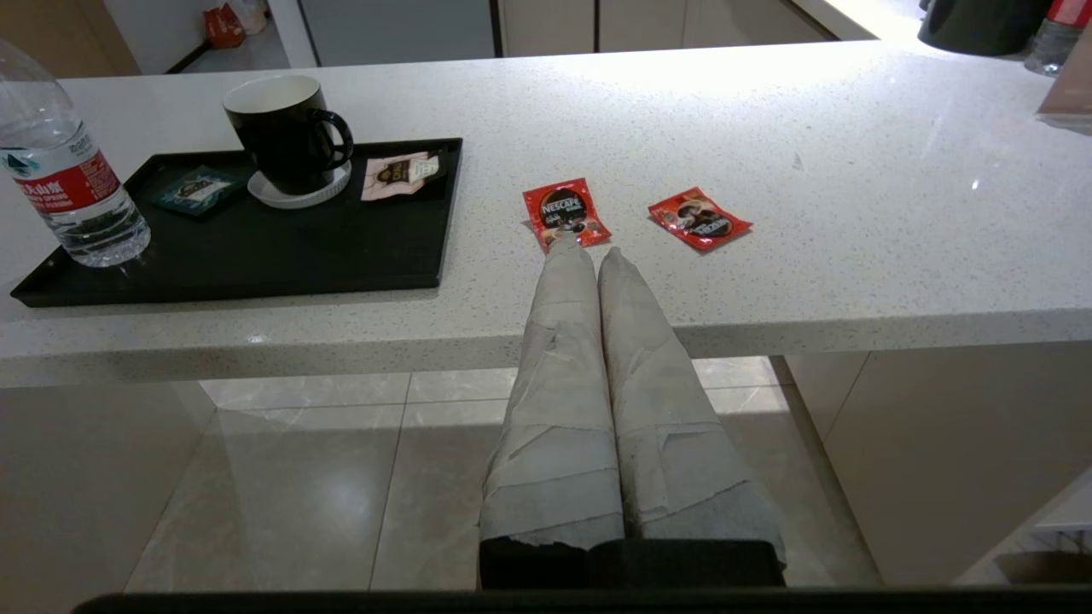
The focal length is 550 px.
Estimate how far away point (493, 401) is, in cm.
142.4
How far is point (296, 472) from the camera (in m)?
1.30
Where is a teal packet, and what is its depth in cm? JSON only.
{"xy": [206, 186], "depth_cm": 57.8}
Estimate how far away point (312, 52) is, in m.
1.94
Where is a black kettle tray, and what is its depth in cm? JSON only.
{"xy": [351, 244], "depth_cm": 50.9}
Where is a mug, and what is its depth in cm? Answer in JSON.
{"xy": [282, 120], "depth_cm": 50.3}
